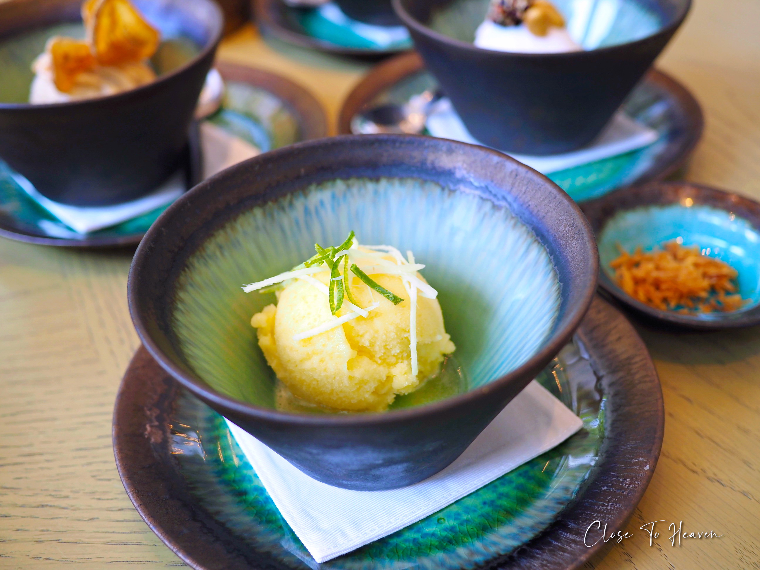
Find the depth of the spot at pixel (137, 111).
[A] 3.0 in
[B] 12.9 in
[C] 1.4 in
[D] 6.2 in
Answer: B
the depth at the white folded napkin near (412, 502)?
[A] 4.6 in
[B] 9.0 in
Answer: B
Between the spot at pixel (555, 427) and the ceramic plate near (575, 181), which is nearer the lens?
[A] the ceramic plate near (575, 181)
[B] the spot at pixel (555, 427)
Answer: B
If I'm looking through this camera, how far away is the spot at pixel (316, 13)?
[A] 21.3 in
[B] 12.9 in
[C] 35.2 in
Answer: A
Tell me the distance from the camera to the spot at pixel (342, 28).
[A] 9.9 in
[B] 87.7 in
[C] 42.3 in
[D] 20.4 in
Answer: D
